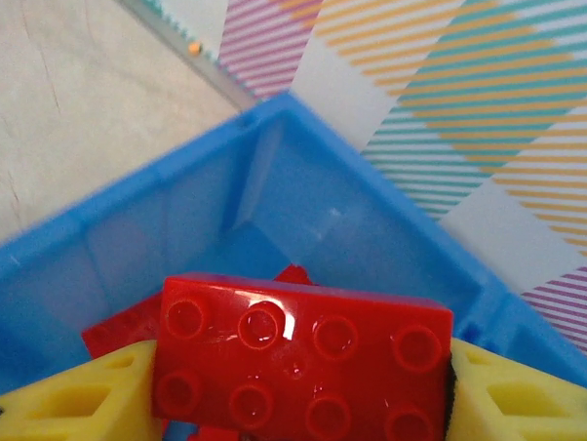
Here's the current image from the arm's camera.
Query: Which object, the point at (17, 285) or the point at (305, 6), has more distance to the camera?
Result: the point at (305, 6)
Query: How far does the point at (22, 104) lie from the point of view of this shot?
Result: 283 millimeters
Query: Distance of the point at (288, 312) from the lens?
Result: 84 millimeters
